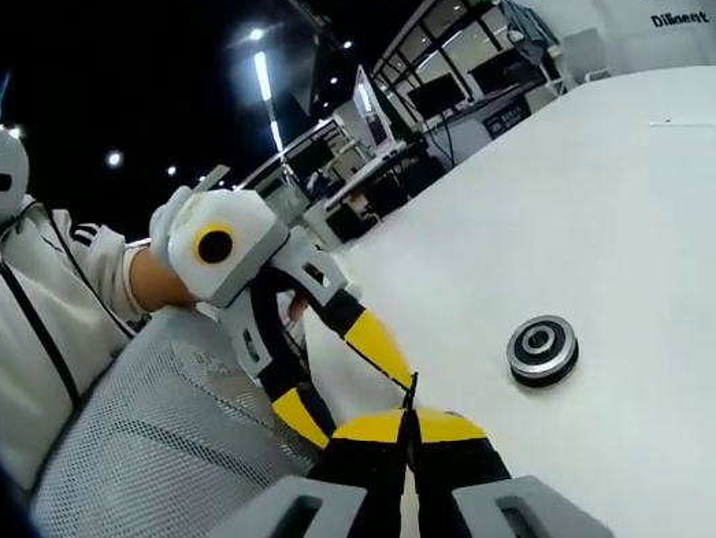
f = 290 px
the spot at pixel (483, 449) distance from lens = 66 mm.
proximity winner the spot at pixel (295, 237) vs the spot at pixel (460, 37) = The spot at pixel (295, 237).
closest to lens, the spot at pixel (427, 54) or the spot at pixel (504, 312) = The spot at pixel (504, 312).
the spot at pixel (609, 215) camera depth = 180 mm.
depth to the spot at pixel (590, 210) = 205 mm.
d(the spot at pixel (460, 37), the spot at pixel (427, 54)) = 799 mm.
